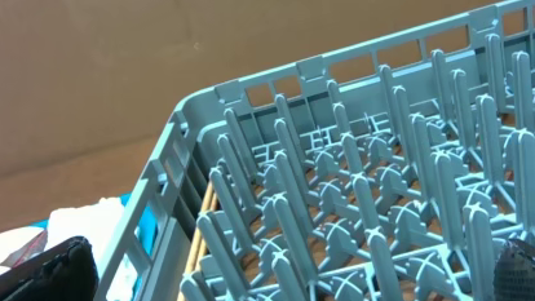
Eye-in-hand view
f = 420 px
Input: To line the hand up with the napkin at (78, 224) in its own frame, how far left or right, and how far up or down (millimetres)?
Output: left: 196 millimetres / down: 182 millimetres
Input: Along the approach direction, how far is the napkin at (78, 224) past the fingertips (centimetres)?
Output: 22.5 centimetres
